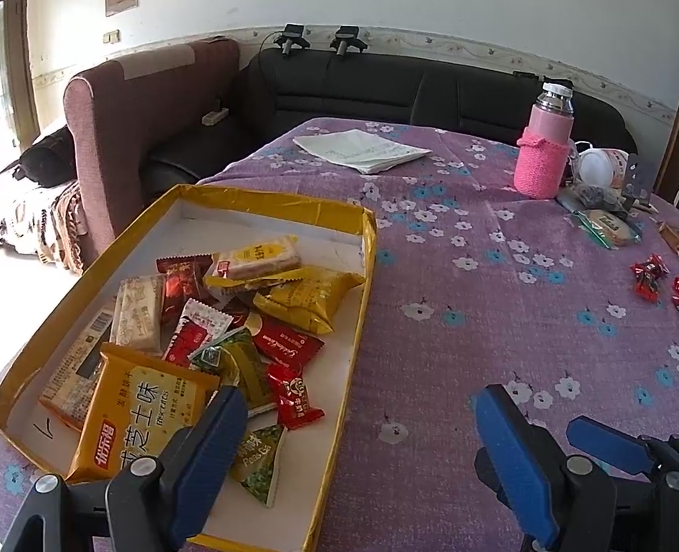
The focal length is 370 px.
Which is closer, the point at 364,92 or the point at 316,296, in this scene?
the point at 316,296

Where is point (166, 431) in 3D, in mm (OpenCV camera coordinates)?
(-100, 87, 182)

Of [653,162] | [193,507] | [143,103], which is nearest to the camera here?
[193,507]

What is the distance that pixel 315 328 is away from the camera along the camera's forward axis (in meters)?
0.27

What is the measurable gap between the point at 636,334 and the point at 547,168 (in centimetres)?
29.6

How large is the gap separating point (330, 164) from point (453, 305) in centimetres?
34.2

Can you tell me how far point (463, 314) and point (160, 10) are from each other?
239.7 centimetres

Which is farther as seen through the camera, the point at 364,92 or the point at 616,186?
the point at 364,92

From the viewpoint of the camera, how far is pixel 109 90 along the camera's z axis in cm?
98.4

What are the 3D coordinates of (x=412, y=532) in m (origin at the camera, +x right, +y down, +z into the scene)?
(0.039, 0.142, 0.168)

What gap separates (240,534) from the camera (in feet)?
0.53

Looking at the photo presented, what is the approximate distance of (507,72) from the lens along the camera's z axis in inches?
56.60

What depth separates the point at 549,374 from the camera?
26.1 centimetres

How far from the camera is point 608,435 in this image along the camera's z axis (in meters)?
0.15

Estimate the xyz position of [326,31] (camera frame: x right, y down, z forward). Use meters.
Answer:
(-0.080, -1.190, 1.534)

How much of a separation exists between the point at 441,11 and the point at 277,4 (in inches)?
31.98

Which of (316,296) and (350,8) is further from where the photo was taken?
(350,8)

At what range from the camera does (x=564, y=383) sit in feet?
0.83

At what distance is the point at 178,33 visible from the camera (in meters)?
1.69

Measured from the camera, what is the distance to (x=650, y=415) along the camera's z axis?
0.22 metres

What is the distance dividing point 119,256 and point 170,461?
0.29 meters

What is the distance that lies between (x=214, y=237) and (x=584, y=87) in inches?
72.61

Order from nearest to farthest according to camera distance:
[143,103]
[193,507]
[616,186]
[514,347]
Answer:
[193,507] < [514,347] < [616,186] < [143,103]
